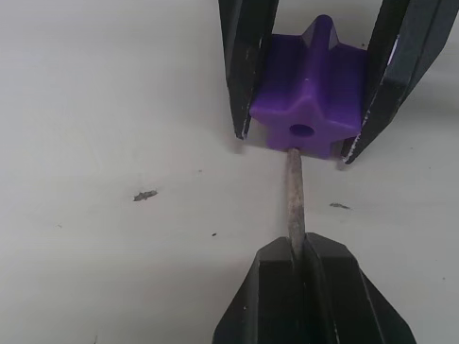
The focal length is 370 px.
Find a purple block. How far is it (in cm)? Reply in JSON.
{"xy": [309, 96], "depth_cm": 9.6}
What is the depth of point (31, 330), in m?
0.098
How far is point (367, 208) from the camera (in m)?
0.111
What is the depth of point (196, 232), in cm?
10.8
